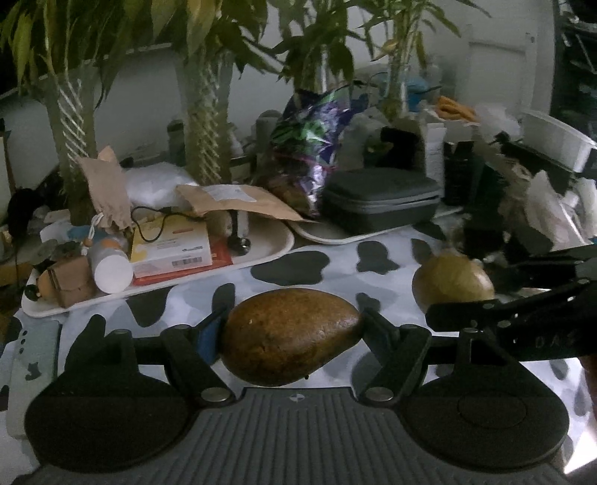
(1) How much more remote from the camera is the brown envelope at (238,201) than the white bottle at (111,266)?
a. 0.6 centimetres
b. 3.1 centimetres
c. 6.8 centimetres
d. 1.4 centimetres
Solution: c. 6.8 centimetres
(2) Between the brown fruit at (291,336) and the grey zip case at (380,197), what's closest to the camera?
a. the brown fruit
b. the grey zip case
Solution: a. the brown fruit
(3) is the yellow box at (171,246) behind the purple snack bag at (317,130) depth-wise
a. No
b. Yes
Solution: a. No
